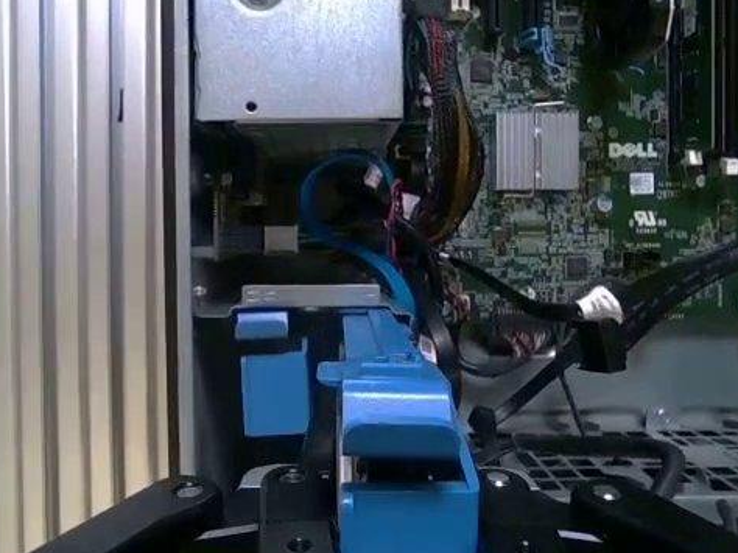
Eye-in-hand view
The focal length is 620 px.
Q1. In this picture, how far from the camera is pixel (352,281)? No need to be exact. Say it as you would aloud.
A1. twenty-four centimetres

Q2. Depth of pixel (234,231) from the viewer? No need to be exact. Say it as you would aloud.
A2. twenty-one centimetres

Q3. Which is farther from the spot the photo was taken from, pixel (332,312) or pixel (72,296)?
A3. pixel (72,296)

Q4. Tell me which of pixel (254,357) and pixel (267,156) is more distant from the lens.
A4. pixel (267,156)

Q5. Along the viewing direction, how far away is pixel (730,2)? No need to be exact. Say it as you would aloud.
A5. thirty-two centimetres

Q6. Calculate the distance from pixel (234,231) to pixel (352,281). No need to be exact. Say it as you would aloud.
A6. six centimetres

